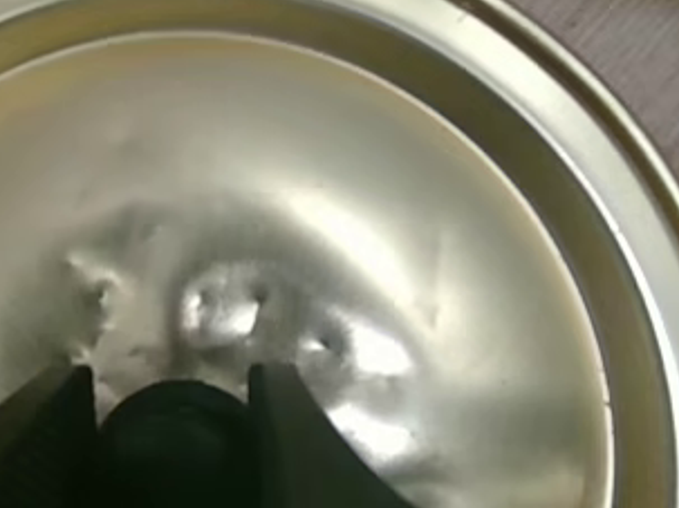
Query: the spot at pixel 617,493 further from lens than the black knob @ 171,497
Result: Yes.
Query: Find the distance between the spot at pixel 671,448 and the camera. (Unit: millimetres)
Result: I'd say 141 millimetres.
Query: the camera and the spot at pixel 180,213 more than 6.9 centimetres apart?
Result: Yes.
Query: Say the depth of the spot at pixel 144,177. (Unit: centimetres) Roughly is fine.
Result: Roughly 14 centimetres from the viewpoint.
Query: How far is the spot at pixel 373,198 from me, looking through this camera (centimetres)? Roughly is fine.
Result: Approximately 14 centimetres.
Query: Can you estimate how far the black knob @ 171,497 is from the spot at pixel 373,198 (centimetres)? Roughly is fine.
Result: They're about 6 centimetres apart.
